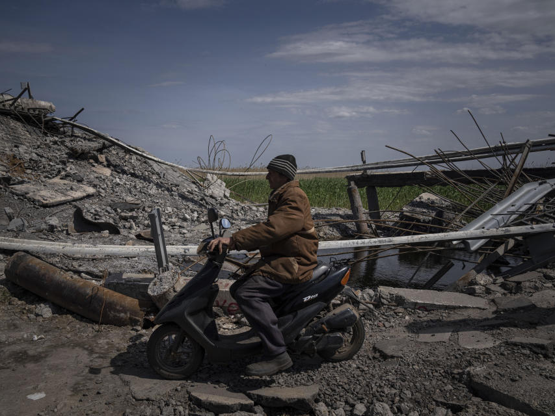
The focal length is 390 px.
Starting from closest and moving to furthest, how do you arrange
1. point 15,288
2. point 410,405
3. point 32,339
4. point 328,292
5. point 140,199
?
point 410,405
point 328,292
point 32,339
point 15,288
point 140,199

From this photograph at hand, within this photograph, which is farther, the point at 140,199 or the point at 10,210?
the point at 140,199

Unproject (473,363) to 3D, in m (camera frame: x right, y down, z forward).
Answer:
(1.43, 1.13, 2.89)

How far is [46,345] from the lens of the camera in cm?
362

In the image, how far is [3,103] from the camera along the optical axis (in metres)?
10.2

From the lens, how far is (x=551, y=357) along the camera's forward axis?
112 inches

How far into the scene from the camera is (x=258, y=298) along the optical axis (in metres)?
2.84

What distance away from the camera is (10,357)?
3362 mm

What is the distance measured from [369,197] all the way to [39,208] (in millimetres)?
8357

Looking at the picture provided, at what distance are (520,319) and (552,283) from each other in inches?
40.6

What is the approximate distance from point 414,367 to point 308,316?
34.8 inches

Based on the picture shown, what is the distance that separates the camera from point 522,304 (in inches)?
146

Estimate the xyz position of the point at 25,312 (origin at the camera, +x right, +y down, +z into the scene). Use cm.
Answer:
(-275, 115, 416)

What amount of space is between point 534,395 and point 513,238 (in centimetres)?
312

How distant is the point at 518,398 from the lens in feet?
7.71

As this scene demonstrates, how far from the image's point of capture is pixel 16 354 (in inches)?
135

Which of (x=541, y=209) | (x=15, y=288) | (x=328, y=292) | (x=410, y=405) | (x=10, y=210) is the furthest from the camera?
(x=10, y=210)

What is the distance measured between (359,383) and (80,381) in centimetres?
215

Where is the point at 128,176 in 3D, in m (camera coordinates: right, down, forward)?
(-4.03, -0.85, 10.40)

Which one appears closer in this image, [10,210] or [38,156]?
[10,210]

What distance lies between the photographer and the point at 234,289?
294 cm

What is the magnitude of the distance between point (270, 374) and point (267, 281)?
668mm

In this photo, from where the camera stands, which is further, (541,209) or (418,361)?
(541,209)
